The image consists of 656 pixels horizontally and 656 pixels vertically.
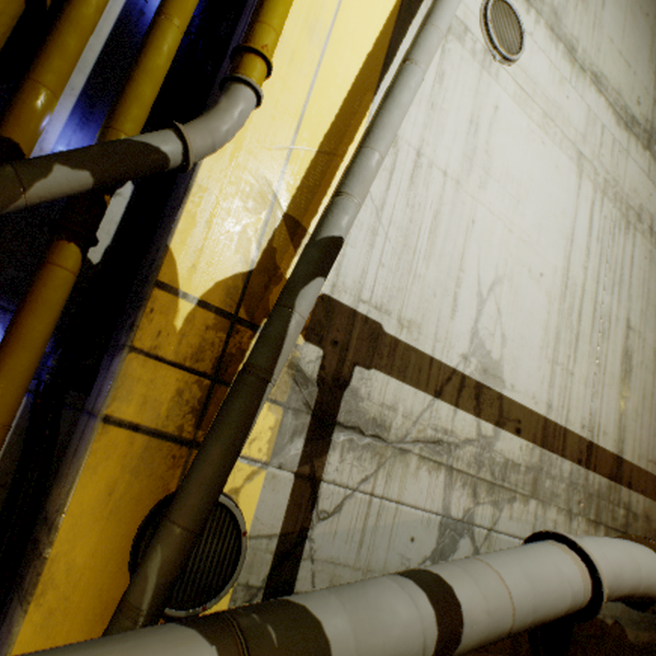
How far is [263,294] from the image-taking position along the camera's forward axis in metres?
3.70

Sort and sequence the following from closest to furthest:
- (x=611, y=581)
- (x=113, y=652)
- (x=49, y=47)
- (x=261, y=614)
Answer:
(x=113, y=652), (x=261, y=614), (x=49, y=47), (x=611, y=581)

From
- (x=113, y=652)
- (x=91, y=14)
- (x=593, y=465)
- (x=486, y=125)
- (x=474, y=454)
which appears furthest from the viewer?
(x=593, y=465)

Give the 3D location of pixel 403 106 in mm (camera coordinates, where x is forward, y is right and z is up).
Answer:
(3997, 600, 1836)

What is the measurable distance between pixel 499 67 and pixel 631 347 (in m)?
4.51

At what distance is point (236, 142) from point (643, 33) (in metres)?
8.83

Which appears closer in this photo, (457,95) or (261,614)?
(261,614)

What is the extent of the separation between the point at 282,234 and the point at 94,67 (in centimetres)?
190

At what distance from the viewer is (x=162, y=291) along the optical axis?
10.4 ft

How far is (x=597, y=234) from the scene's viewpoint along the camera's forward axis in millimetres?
7306

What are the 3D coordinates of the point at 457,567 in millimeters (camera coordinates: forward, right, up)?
(3415, 824, -1570)

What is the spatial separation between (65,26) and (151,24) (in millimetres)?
658

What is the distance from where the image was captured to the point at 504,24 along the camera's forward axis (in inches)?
235

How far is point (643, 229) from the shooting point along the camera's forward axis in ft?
27.2

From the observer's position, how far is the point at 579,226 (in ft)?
22.9

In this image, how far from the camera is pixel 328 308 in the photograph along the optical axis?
411cm

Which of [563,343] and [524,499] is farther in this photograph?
[563,343]

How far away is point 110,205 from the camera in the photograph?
3.39 metres

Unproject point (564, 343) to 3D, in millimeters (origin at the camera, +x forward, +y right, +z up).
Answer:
(6550, 2926, -166)

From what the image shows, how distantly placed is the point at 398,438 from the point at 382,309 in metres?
1.18

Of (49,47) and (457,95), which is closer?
(49,47)

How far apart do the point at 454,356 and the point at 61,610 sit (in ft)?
13.0

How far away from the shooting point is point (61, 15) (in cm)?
284
